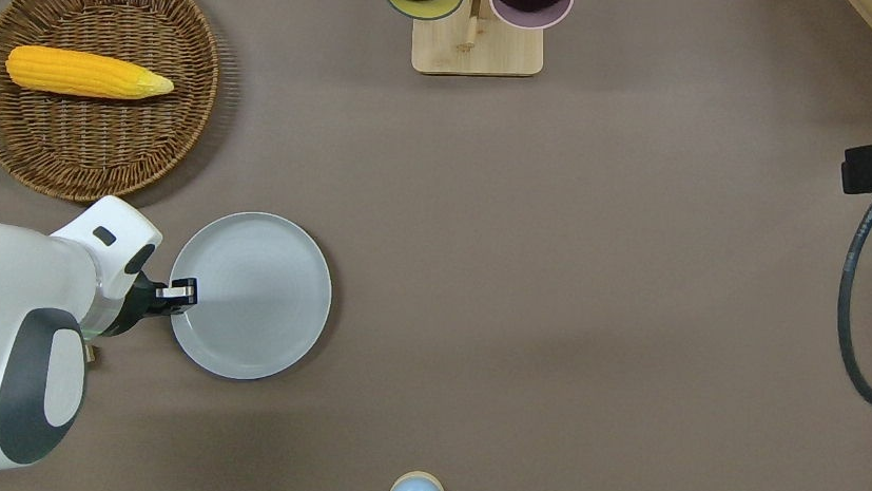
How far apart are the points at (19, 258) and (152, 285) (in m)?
0.198
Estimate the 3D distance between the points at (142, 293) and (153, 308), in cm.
5.7
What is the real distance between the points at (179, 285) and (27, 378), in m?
0.245
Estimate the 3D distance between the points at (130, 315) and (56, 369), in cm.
15.6
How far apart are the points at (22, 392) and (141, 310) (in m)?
0.194
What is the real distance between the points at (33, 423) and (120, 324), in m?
0.176
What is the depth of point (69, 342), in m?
0.550
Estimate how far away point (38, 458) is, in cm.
52.7
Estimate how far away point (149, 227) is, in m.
0.651
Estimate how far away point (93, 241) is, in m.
0.636
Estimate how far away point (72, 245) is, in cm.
61.0
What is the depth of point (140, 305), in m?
0.694
